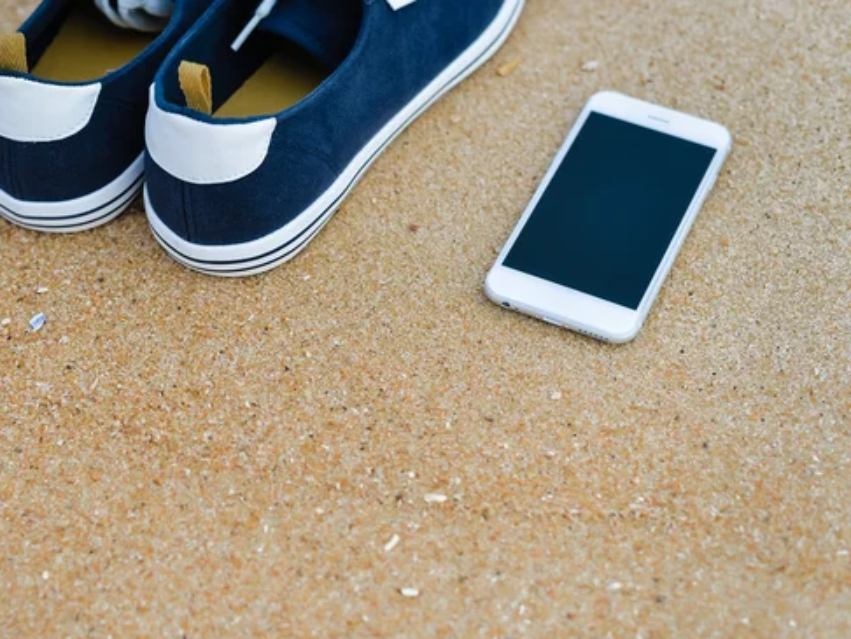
How far is it from the spot at 566,417 over to the shoe heel tab @ 205,144? Measure in cm.
Answer: Roughly 19.6 centimetres
Now find how far the sneaker white rubber sole @ 69,209 is from the white smartphone @ 610,217. Measure in cm.
Answer: Roughly 25.0 centimetres
100 centimetres: is the white smartphone @ 610,217 farther than that from the camera?
Answer: No
what is distance of the sneaker white rubber sole @ 69,209 to the camera
Measure in cm.
Answer: Roughly 74.0 centimetres
what is distance of the spot at 566,417 to the camera
Measure in cm.
Answer: Roughly 69.2 centimetres
In this picture, how far from the camera is the shoe heel tab @ 205,144? Measure in cm.
Answer: Roughly 68.4 centimetres
What's the distance from my viewpoint to the spot at 664,102? Measure in cm.
Answer: Roughly 78.4 centimetres
Range to the spot at 829,181? Measure in cm.
Answer: Roughly 75.3 centimetres
